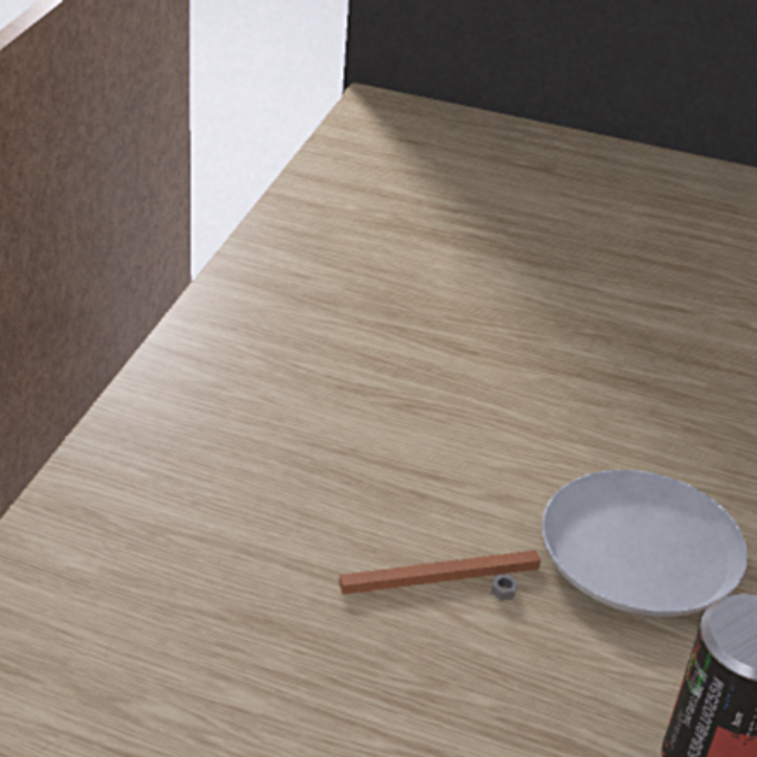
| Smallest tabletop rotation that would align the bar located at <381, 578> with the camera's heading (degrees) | 72 |
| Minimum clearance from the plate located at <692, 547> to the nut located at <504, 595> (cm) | 3.0 |
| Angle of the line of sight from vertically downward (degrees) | 52 |
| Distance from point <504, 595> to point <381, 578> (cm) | 8.4 |
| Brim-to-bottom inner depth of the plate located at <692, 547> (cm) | 1.2 |
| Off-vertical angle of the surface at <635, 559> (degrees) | 90 |
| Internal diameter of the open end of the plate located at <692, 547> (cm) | 14.0 |
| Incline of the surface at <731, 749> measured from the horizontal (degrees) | 90 |
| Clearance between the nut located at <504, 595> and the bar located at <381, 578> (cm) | 0.8 |
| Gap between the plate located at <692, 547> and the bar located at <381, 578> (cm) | 0.6 |
